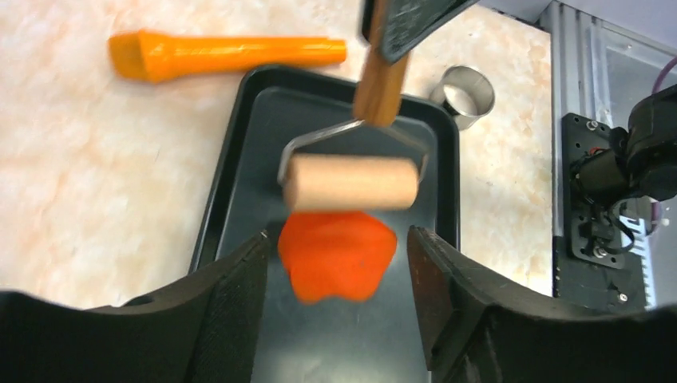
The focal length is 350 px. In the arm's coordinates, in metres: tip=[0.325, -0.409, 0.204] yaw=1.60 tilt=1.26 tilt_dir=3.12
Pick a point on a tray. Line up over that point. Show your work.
Tray: at (334, 341)
Where the gripper would land: (308, 286)
Error right in the picture ≈ 0.026 m
Error up in the picture ≈ -0.047 m
Picture right, in the arm's axes = (cos(yaw), sin(yaw)) = (cos(1.60), sin(1.60)) = (-0.029, 1.000)
Picture up, in the arm's axes = (-sin(yaw), cos(yaw)) = (-1.000, -0.029)
Move = error right * picture right + error up * picture up = 0.026 * (-0.029, 1.000) + (-0.047) * (-1.000, -0.029) = (0.046, 0.027) m
Target = tip + move = (0.325, -0.409) + (0.046, 0.027) = (0.371, -0.382) m
Distance to move = sqrt(0.046^2 + 0.027^2) = 0.053 m
Lined up already (within 0.02 m)? 0.053 >= 0.02, so no
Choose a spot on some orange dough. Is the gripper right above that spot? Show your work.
Orange dough: at (337, 246)
Where the gripper would land: (308, 286)
Error right in the picture ≈ 0.025 m
Error up in the picture ≈ 0.037 m
Picture right, in the arm's axes = (cos(yaw), sin(yaw)) = (cos(1.60), sin(1.60)) = (-0.029, 1.000)
Picture up, in the arm's axes = (-sin(yaw), cos(yaw)) = (-1.000, -0.029)
Move = error right * picture right + error up * picture up = 0.025 * (-0.029, 1.000) + 0.037 * (-1.000, -0.029) = (-0.038, 0.024) m
Target = tip + move = (0.325, -0.409) + (-0.038, 0.024) = (0.287, -0.385) m
Distance to move = sqrt((-0.038)^2 + 0.024^2) = 0.045 m
Lined up (within 0.02 m)? 0.045 >= 0.02, so no
